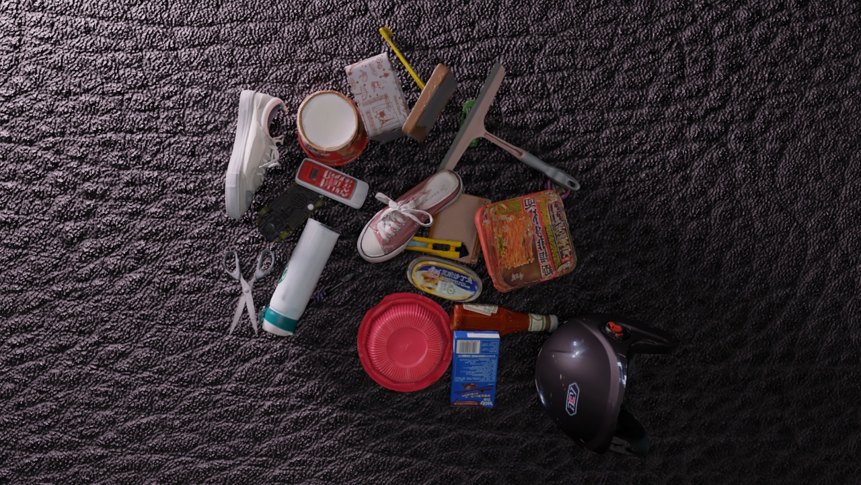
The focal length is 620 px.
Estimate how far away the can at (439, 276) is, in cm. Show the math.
Edges: (407, 266), (481, 291)
True size across the line of sight ≈ 14.9 cm
Apparent size = √((481 − 407)² + (291 − 266)²) = 78 px
Depth = focal length × true size / apparent size = 620 × 14.9 / 78 = 118.4 cm
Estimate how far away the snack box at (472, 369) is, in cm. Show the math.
Edges: (477, 331), (473, 406)
True size across the line of sight ≈ 14.2 cm
Apparent size = √((477 − 473)² + (406 − 331)²) = 75 px
Depth = focal length × true size / apparent size = 620 × 14.2 / 75 = 117.4 cm
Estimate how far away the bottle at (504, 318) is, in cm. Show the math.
Edges: (449, 314), (557, 327)
True size across the line of sight ≈ 20.8 cm
Apparent size = √((557 − 449)² + (327 − 314)²) = 109 px
Depth = focal length × true size / apparent size = 620 × 20.8 / 109 = 118.3 cm
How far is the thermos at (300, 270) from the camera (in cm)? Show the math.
Edges: (324, 224), (273, 333)
True size across the line of sight ≈ 22.6 cm
Apparent size = √((324 − 273)² + (333 − 224)²) = 120 px
Depth = focal length × true size / apparent size = 620 × 22.6 / 120 = 116.8 cm
